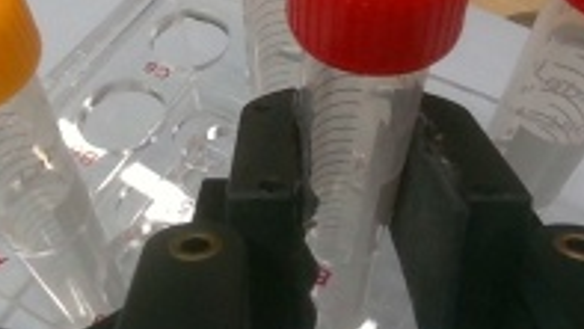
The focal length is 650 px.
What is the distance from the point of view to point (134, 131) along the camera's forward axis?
127 mm

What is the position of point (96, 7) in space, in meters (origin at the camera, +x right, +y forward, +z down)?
(-0.076, 0.246, -0.061)

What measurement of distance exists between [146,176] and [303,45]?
6.7cm

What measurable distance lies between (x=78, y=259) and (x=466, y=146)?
0.054 m

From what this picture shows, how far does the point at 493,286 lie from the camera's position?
7.9 centimetres

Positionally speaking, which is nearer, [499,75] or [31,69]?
[31,69]

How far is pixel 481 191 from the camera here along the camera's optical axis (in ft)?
0.245

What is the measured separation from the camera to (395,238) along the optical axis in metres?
0.092

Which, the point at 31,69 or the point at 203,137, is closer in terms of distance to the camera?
the point at 31,69

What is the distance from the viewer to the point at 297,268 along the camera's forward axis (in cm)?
8.0

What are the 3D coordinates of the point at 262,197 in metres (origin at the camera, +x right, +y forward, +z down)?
(-0.003, 0.076, 0.004)

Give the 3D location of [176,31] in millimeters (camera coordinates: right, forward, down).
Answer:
(-26, 142, -30)

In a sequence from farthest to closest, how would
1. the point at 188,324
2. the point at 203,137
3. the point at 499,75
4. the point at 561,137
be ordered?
the point at 499,75, the point at 203,137, the point at 561,137, the point at 188,324

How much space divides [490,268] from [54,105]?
0.089 meters

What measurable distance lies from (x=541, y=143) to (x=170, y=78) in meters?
0.078

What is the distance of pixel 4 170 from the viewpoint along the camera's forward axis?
0.290 feet

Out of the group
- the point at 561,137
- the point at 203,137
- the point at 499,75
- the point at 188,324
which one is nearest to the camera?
the point at 188,324

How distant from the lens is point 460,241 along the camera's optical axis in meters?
0.076

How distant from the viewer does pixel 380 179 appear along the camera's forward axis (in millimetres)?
83

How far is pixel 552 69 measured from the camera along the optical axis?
0.080 meters

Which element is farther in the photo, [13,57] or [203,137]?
[203,137]
